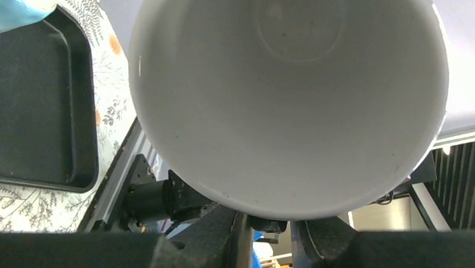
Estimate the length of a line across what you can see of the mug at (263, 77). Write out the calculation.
Actual size ~ 7.5 cm
Edge pixels: (129, 77), (447, 77)
Apparent size = 447 - 129 = 318 px
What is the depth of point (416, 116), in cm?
8.8
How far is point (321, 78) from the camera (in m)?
0.127
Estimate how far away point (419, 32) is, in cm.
7.9
